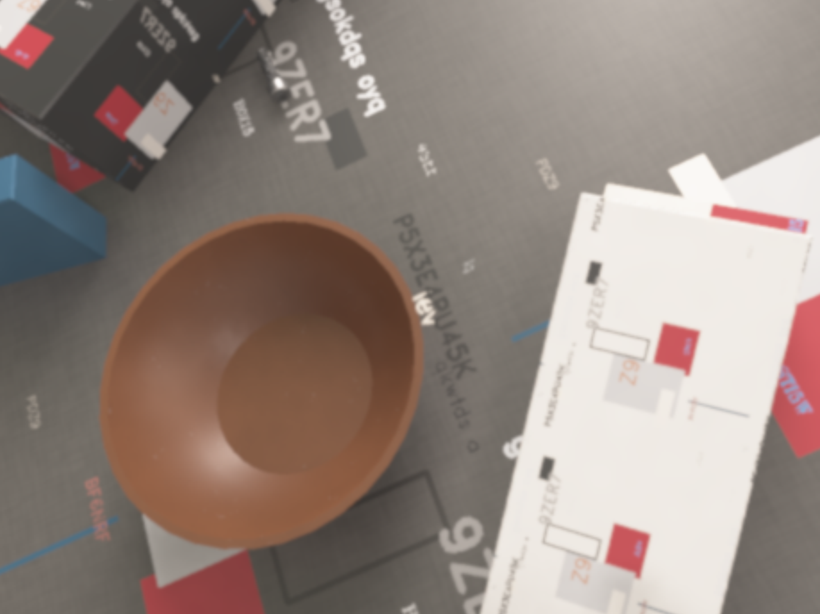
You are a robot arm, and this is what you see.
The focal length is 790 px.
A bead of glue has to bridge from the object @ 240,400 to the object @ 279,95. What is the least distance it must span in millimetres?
76 millimeters.
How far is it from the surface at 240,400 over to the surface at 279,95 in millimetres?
133 millimeters.
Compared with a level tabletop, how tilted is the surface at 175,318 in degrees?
56 deg.
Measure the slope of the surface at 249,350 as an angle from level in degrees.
1 deg.
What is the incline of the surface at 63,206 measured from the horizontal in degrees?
90 deg.
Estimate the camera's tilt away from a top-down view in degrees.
26 deg.
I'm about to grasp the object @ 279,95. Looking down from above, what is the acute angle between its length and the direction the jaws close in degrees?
65 deg.
